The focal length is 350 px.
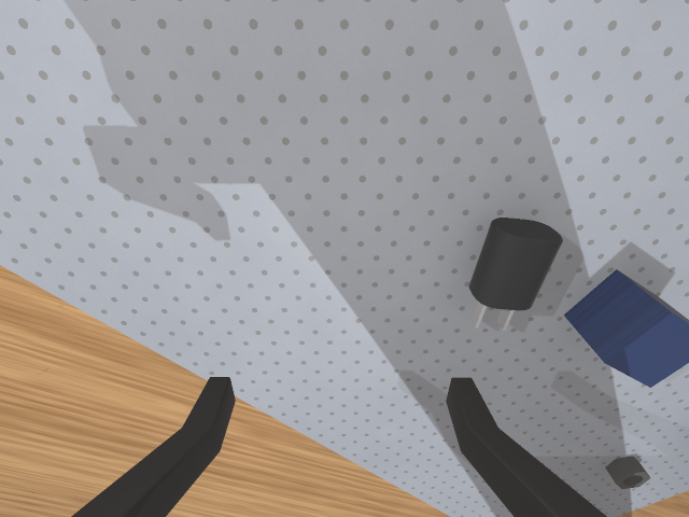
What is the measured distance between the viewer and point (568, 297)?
16.5 centimetres

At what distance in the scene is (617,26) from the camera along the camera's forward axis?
0.364ft

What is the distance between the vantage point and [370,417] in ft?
0.683

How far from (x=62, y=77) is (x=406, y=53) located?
113mm

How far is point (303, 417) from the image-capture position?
0.680 ft

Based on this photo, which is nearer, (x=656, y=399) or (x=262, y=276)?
(x=262, y=276)

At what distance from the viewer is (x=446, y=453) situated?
0.229 m

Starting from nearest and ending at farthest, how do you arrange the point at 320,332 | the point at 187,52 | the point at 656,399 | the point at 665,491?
1. the point at 187,52
2. the point at 320,332
3. the point at 656,399
4. the point at 665,491

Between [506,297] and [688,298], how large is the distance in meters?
0.103

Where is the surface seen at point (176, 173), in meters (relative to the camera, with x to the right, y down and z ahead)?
(-0.063, -0.032, 0.132)

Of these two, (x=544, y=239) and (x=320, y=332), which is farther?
(x=320, y=332)

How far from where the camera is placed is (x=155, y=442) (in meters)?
0.218

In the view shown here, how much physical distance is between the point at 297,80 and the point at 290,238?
60mm

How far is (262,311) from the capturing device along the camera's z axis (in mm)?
167

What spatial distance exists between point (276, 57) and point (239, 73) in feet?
0.044

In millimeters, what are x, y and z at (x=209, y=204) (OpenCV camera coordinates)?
(-53, -21, 139)

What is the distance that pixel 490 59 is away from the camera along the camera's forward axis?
115 mm
